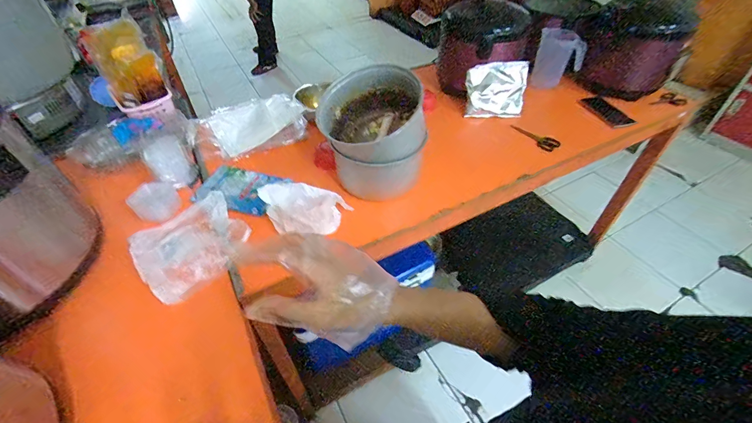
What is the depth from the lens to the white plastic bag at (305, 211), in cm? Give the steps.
Edge pixels: (266, 207), (352, 209)
Actual size parallel to the image plane: about 19.5 cm
Apparent size = sqrt((352 - 266)^2 + (209 - 207)^2) = 86 px
Focal length: about 350 px
Depth = focal length * actual size / apparent size = 350 * 19.5 / 86 = 79.4 cm
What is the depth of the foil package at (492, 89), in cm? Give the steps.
Edge pixels: (465, 84), (527, 84)
Actual size parallel to the image plane: about 19.0 cm
Apparent size = 527 - 465 = 62 px
Depth = focal length * actual size / apparent size = 350 * 19.0 / 62 = 107.3 cm
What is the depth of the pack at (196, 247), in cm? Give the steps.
Edge pixels: (150, 290), (244, 222)
Actual size parallel to the image plane: about 25.0 cm
Apparent size = sqrt((244 - 150)^2 + (290 - 222)^2) = 116 px
Depth = focal length * actual size / apparent size = 350 * 25.0 / 116 = 75.4 cm
